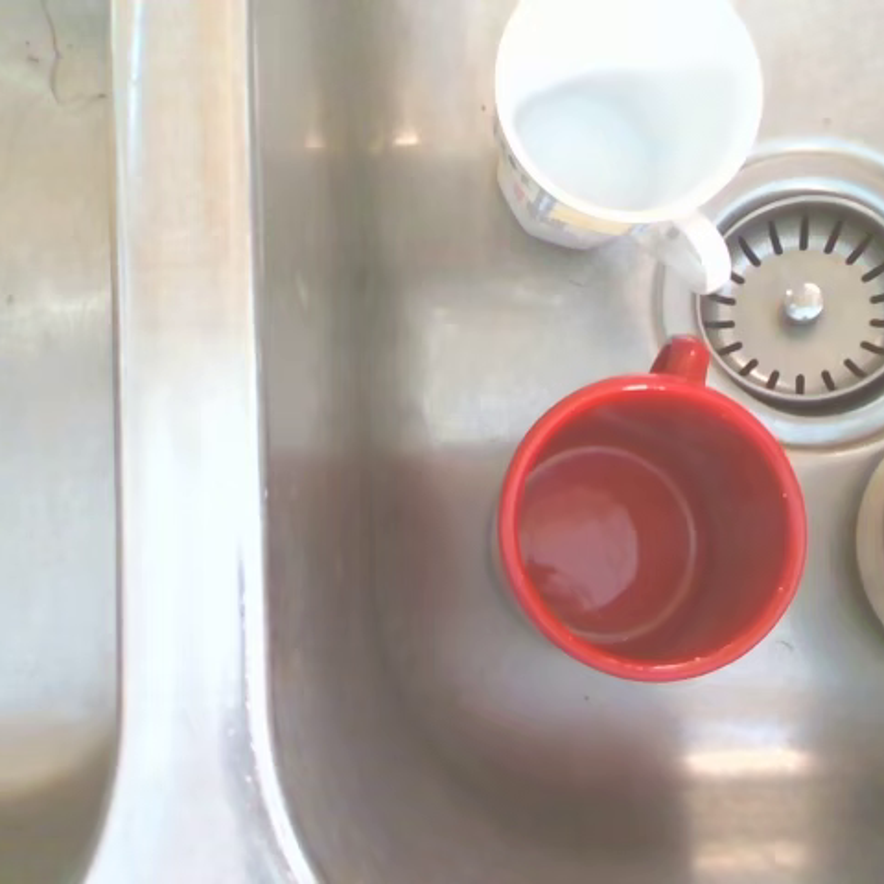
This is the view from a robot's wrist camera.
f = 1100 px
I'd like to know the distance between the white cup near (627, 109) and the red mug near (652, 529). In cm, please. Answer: 15.8
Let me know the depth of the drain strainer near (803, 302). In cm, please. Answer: 43.3
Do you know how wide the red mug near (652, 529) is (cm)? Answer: 9.3
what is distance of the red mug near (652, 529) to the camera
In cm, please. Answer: 42.2
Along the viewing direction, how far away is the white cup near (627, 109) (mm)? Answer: 413
